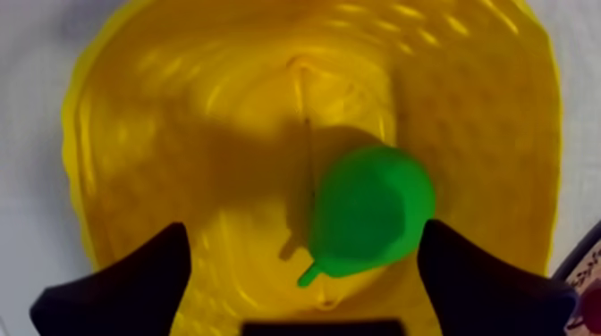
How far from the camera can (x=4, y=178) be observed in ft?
0.69

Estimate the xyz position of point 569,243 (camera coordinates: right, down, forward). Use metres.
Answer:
(0.257, 0.070, 0.250)

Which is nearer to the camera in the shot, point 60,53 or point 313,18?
point 313,18

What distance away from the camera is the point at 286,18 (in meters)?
0.17

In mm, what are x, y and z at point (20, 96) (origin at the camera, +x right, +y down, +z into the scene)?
(-216, -57, 197)

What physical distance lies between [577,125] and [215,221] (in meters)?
0.31

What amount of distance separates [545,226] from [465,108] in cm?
7.3

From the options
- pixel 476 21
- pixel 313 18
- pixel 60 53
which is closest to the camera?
pixel 476 21

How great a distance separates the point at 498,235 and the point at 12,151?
34.1 centimetres

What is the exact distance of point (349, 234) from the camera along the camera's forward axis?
18.5 centimetres

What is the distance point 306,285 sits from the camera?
0.23 m

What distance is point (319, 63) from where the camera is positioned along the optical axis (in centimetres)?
19.5

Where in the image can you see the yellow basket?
(134, 134)

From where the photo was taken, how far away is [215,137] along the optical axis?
0.20m

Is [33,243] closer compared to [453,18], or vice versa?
[453,18]

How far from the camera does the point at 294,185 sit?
212 mm

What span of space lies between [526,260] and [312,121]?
143mm

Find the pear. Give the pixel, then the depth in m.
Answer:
[371,210], 0.182 m

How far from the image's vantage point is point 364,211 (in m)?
0.18
